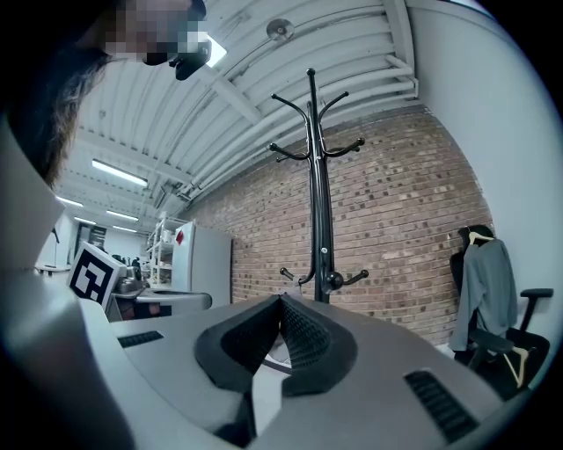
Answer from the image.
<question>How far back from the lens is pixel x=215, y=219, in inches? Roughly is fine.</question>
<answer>80</answer>
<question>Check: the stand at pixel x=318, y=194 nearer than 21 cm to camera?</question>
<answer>Nope</answer>
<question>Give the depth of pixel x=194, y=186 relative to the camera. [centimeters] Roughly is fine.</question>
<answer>221</answer>
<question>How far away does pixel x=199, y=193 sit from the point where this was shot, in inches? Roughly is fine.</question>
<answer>100</answer>
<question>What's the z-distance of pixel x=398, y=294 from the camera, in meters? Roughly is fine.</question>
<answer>0.70</answer>
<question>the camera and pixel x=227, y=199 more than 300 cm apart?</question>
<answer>Nope</answer>
